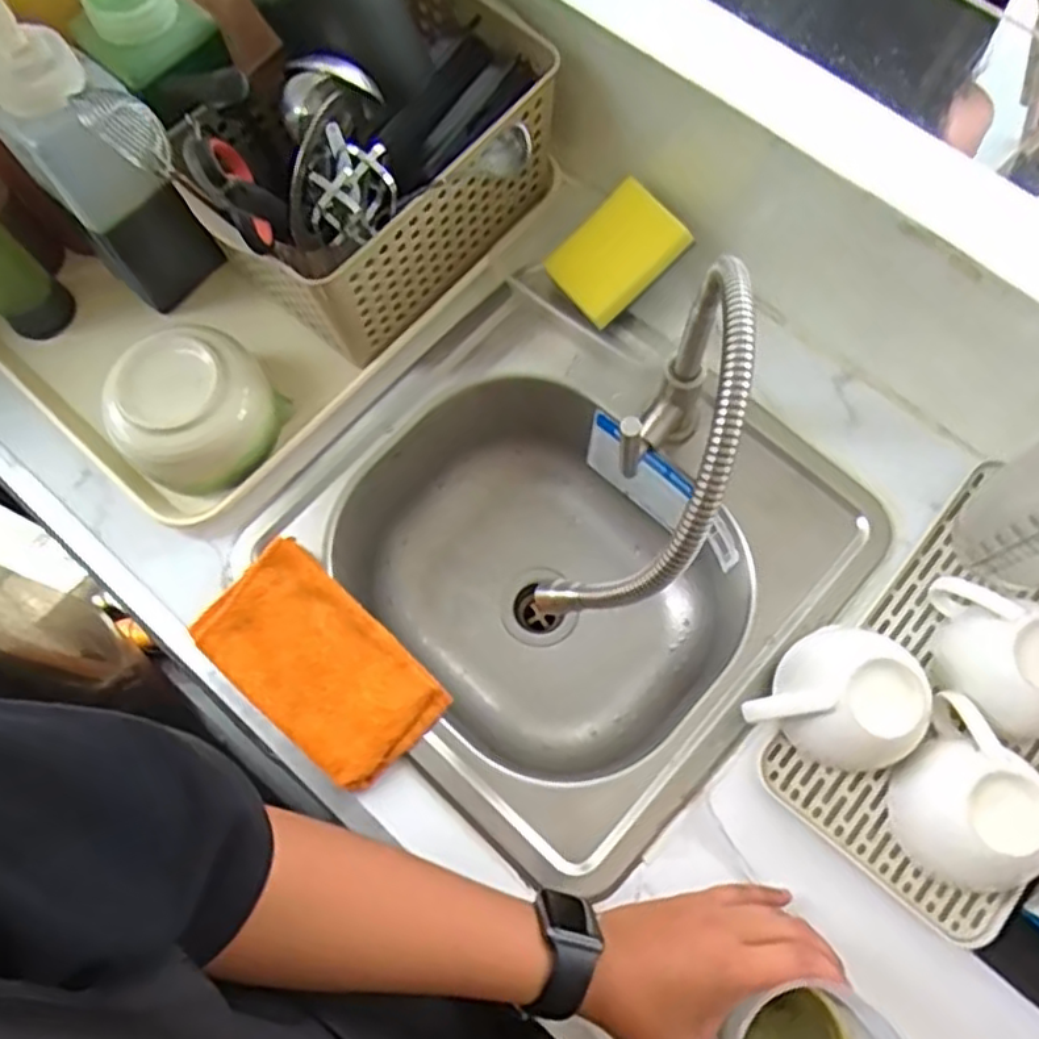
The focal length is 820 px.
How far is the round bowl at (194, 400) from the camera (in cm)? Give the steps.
Edge pixels: (101, 412), (286, 414)
True size: about 14.1 cm
Size in the image = sqrt((286 - 101)^2 + (414 - 412)^2) = 185 px
Distance = focal length * true size / size in the image = 820 * 14.1 / 185 = 62.5 cm
